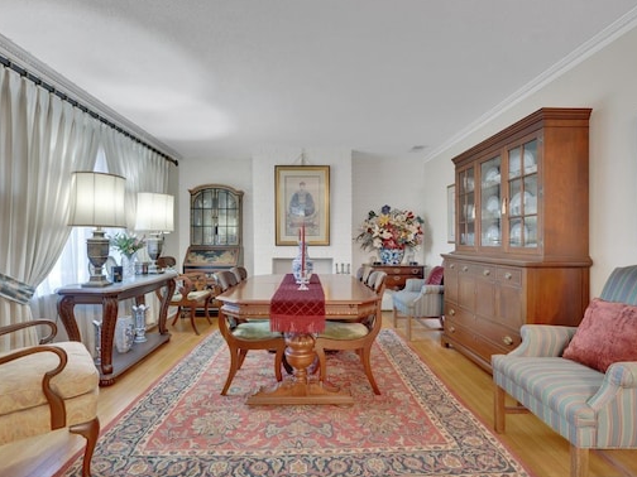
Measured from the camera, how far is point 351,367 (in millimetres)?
3360

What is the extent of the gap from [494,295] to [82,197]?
3.40 m

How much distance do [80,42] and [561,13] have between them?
10.2 feet

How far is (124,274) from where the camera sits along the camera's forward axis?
385 centimetres

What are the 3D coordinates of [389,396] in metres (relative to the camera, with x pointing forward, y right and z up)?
(2.73, 0.53, -1.17)

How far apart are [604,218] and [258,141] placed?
3.97 meters

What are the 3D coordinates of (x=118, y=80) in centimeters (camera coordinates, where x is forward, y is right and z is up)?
(314, -169, 134)

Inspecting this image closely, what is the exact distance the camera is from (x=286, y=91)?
338 cm

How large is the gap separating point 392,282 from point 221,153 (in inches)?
128

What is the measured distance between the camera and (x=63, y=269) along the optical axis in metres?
3.45

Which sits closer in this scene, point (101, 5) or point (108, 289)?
point (101, 5)

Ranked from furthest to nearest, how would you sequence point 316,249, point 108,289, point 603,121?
point 316,249 → point 108,289 → point 603,121

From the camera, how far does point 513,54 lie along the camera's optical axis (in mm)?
2723

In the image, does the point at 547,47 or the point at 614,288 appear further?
the point at 547,47

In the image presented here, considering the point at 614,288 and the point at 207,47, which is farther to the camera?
the point at 207,47

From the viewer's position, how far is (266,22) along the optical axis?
91.2 inches

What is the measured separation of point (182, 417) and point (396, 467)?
4.59 feet

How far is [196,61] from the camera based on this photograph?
2815 mm

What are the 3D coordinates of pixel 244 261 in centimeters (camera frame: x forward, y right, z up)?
(599, -119, -38)

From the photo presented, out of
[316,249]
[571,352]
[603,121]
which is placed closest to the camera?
[571,352]

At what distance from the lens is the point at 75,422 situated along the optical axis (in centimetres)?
176

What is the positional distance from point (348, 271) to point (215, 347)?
231 centimetres

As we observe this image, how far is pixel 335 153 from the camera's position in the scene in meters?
5.54
